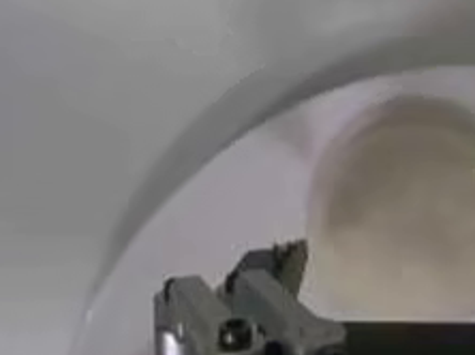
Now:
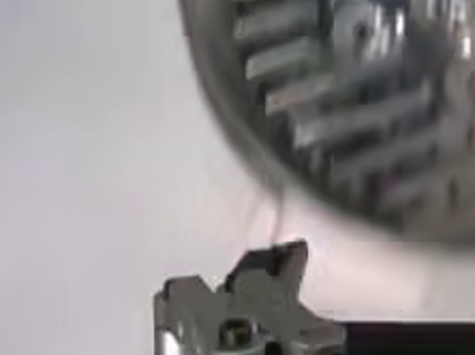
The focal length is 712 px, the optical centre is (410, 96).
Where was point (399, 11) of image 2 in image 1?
out of view
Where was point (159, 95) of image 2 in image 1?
out of view
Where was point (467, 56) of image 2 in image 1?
out of view
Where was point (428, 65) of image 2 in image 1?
out of view
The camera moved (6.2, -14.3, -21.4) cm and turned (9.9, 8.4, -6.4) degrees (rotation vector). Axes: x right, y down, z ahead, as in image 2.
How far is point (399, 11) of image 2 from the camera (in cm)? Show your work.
In image 1: out of view, so can't triangulate
Estimated depth ≈ 42.2 cm
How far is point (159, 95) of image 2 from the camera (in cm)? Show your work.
In image 1: out of view, so can't triangulate
Estimated depth ≈ 52.5 cm
